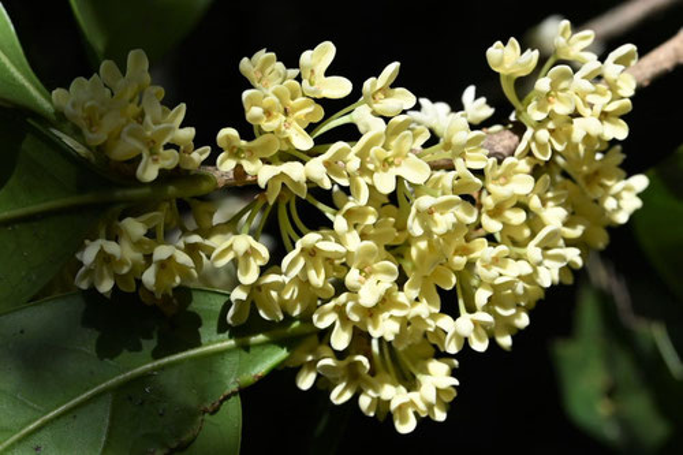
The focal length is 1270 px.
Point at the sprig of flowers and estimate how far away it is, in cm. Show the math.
Location: (396, 219)
Edge pixels: (81, 284), (622, 157)
Span in pixels = √((622 - 81)² + (284 - 157)²) = 556 px
True span ≈ 7.3 cm
Depth = focal length · true span / span in pixels = 1270 · 7.3 / 556 = 16.7 cm
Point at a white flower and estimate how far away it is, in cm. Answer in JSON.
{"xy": [318, 77], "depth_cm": 16.2}
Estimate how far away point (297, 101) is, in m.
0.159
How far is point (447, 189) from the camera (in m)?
0.162
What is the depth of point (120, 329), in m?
0.166
